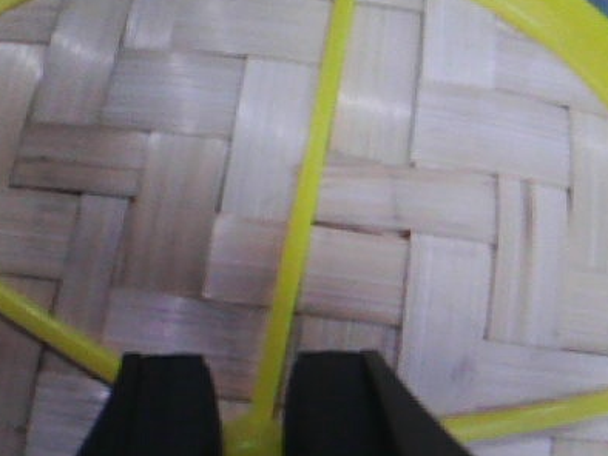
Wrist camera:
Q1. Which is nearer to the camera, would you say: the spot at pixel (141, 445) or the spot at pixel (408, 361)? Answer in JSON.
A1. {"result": "spot at pixel (141, 445)"}

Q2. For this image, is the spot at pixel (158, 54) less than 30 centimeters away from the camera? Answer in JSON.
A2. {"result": true}

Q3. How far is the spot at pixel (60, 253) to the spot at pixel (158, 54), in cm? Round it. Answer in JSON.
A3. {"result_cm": 4}

